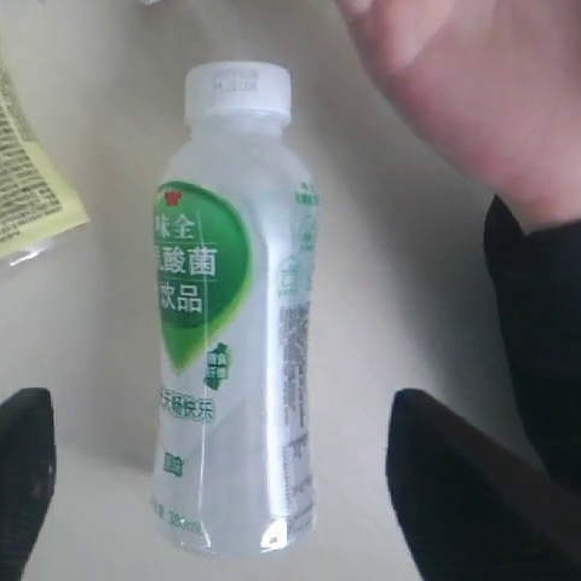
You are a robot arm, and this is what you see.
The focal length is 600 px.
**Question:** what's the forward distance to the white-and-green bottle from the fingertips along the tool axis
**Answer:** About 84 mm.

